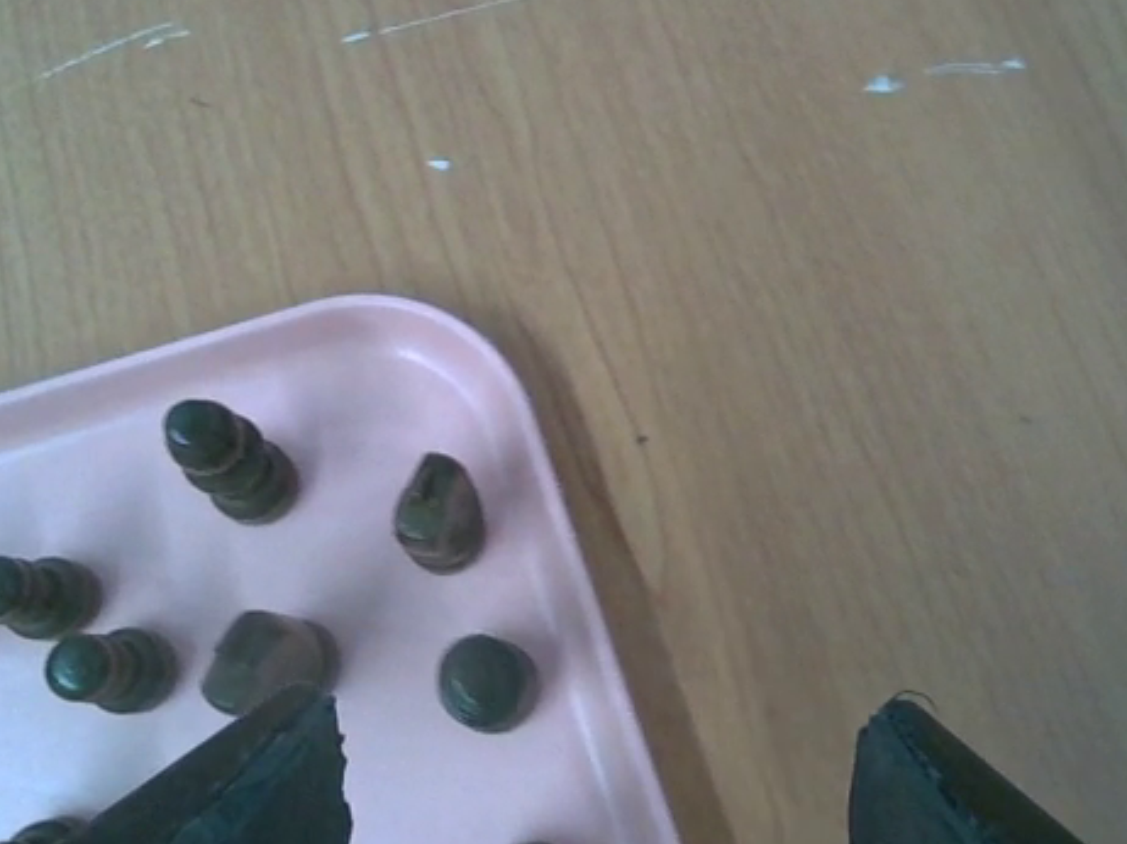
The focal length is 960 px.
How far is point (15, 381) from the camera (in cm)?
19.8
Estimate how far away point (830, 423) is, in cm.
20.2
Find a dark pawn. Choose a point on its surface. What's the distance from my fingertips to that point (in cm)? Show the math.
Where the fingertips would meet: at (607, 746), depth ≈ 9.5 cm
Dark pawn: at (230, 459), depth ≈ 16.0 cm
Ahead = object depth − fingertip depth = 16.0 − 9.5 = 6.5 cm
Right of the fingertips ≈ -6.3 cm
Down from the fingertips ≈ -2.5 cm
Distance = √(ahead² + right² + down²) = √(6.5² + (-6.3)² + (-2.5)²) = 9.4 cm
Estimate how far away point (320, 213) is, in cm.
21.2
